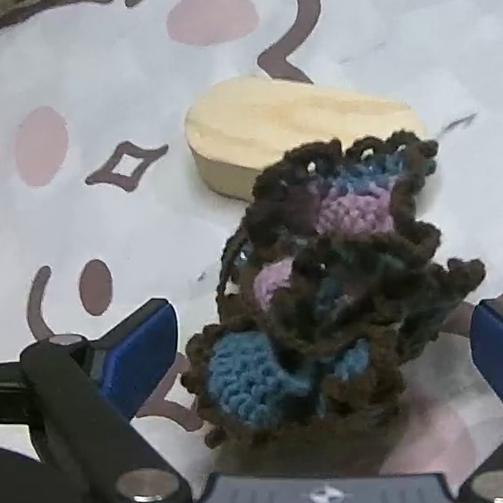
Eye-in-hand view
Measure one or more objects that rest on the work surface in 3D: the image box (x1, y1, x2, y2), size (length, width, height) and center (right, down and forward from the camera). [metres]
brown blue crocheted toy: [182, 132, 484, 445]; [0.084, 0.054, 0.072]; [0.022, 0.019, 0.161] m

